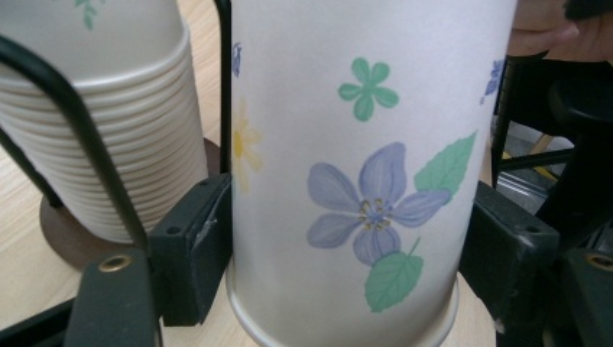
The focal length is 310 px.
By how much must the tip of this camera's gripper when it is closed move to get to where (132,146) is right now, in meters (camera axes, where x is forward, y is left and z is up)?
(0.003, 0.075, 0.018)

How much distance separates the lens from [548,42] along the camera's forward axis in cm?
16.4

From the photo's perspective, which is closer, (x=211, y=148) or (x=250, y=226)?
(x=250, y=226)

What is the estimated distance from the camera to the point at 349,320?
0.06 metres

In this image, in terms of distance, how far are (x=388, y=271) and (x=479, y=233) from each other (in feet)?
0.09

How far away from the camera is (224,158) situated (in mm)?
185

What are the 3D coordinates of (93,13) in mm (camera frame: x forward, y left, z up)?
(84, 58, 43)

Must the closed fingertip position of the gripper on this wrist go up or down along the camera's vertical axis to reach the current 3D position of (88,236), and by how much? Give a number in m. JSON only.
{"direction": "down", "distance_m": 0.026}

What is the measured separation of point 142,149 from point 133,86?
28 mm

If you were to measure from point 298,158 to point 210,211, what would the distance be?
0.03m

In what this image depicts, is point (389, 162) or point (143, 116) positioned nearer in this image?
point (389, 162)

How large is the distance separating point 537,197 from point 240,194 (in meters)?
1.56

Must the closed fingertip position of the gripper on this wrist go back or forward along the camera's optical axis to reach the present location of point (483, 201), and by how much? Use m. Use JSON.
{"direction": "back", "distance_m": 0.044}

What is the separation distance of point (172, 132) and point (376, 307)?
0.11 m

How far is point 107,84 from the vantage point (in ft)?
0.31

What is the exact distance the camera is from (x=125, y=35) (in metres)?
0.09

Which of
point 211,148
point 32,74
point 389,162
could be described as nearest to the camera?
point 389,162

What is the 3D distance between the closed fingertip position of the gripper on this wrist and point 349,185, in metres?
0.06

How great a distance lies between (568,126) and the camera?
0.31m

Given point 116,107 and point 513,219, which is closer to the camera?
point 513,219

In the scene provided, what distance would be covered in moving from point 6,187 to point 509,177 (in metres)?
1.52

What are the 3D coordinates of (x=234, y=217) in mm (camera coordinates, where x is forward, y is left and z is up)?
(69, 16, -10)

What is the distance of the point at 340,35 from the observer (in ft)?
0.14

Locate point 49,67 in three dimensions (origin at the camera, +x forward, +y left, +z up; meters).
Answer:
(0.078, 0.064, 0.027)

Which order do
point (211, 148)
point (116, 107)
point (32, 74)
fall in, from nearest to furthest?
1. point (32, 74)
2. point (116, 107)
3. point (211, 148)

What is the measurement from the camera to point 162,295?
0.202 ft

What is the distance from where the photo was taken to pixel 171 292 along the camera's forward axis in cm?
6.4
